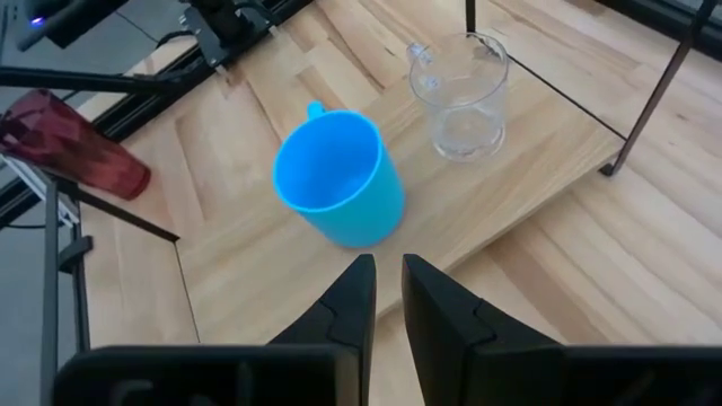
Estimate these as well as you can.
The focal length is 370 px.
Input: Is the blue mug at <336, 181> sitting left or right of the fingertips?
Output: left
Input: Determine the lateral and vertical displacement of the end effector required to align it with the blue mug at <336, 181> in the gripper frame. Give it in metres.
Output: left by 0.03 m / down by 0.04 m
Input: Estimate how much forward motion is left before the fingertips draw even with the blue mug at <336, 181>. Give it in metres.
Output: 0.24 m
